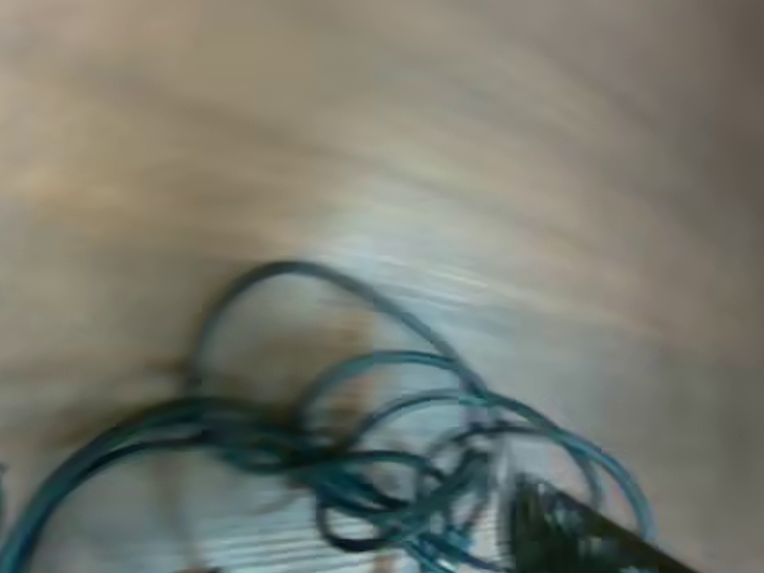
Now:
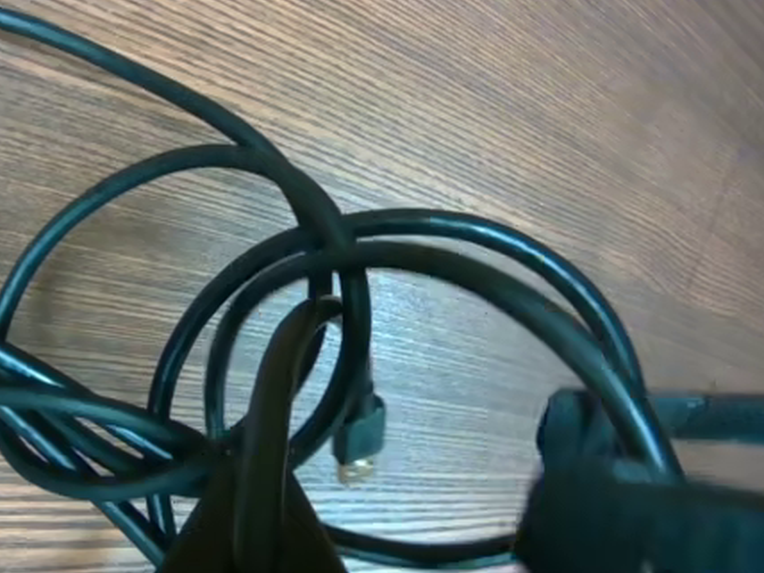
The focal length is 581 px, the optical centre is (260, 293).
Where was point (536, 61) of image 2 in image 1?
[539, 183]
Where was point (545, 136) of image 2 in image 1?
[550, 235]
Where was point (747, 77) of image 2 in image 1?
[685, 165]
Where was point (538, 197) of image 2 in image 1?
[549, 279]
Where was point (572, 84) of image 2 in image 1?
[564, 195]
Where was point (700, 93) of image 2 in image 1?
[654, 183]
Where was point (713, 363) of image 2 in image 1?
[687, 385]
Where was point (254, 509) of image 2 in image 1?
on the gripper
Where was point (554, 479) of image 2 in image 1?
on the gripper
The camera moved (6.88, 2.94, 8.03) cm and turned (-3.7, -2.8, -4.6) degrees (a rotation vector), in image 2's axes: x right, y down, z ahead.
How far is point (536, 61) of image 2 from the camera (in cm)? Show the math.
Same point in image 1: (539, 183)
Lens distortion: small
Corrected for the turn = (539, 183) rotated by (3.7, 2.8, 4.6) degrees = (589, 165)
Shift in y = 165 - 61 = 104 px
Pixels from centre = 165 - 293 = -128 px
Depth = (focal length × move down - pixels from centre × move ahead) / shift = (581 × 2.94 - (-128) × 8.03) / 104 = (1708.14 - (-1027.84)) / 104 = 2735.98 / 104 = 26.3 cm
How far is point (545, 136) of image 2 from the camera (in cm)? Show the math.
Same point in image 1: (550, 235)
Lens distortion: small
Corrected for the turn = (550, 235) rotated by (3.7, 2.8, 4.6) degrees = (594, 220)
Shift in y = 220 - 136 = 84 px
Pixels from centre = 220 - 293 = -73 px
Depth = (focal length × move down - pixels from centre × move ahead) / shift = (581 × 2.94 - (-73) × 8.03) / 84 = (1708.14 - (-586.19)) / 84 = 2294.33 / 84 = 27.3 cm
